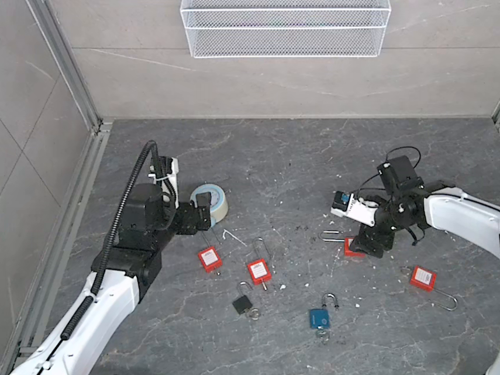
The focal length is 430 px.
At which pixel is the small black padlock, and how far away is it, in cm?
(242, 303), 89.3 cm
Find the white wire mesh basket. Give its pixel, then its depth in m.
(354, 17), 0.919 m
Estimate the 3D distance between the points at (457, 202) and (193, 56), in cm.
63.7
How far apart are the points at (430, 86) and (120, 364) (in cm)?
101.5
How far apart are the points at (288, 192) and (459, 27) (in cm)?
58.6
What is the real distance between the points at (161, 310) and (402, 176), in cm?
56.1
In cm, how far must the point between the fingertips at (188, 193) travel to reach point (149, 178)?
13.4
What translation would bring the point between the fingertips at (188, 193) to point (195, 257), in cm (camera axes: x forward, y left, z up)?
9.9, 0.5, -15.3
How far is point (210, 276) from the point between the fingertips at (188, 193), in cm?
20.5
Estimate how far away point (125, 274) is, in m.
0.57
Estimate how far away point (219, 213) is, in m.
0.98
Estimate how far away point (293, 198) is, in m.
1.06
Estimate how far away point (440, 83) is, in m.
1.19
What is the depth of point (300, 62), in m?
1.12
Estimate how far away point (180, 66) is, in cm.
113.5
